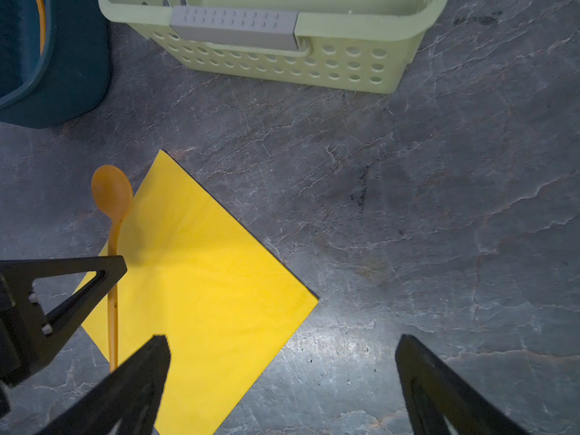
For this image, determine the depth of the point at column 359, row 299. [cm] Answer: I'd estimate 19.1 cm.
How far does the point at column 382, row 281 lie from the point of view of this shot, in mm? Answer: Looks like 186 mm.
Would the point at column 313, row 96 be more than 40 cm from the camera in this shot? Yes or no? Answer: no
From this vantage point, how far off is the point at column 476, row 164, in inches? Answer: 6.7 in, roughly.
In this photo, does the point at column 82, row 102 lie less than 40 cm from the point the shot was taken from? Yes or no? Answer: yes
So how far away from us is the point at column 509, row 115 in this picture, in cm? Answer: 16.7 cm.
